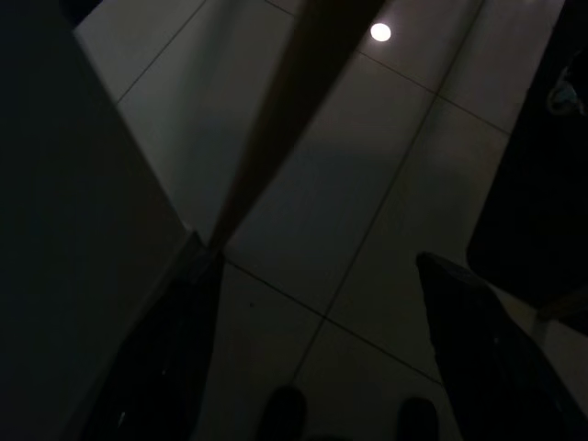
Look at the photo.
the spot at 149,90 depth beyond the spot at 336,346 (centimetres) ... 11.3
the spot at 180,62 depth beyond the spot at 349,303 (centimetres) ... 11.1
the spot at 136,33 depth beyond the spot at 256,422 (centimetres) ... 19.2
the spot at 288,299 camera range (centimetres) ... 67.4
